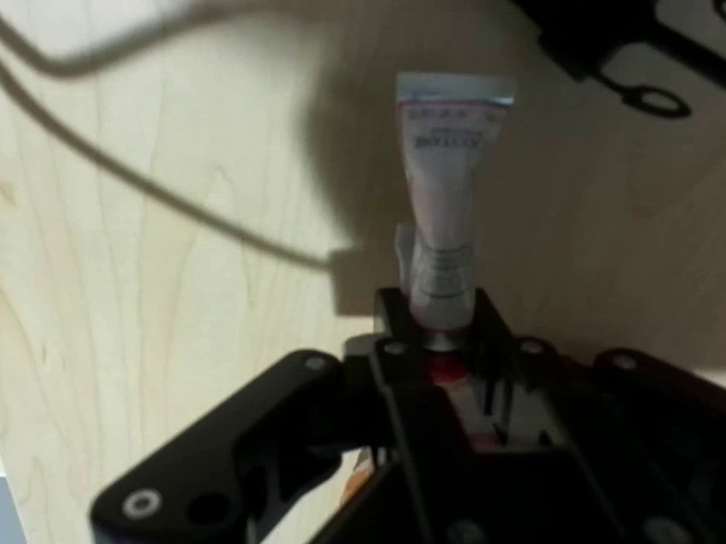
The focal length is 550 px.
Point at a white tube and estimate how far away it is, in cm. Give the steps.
Pixel: (454, 106)
Opposite edges: (445, 335), (456, 75)
Size in pixels = √((456 - 445)² + (335 - 75)²) = 260 px
Physical size ≈ 6.6 cm
Depth = focal length × physical size / size in pixels = 550 × 6.6 / 260 = 14.0 cm
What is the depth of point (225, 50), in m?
0.15
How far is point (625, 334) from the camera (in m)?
0.21
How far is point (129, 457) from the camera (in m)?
0.24
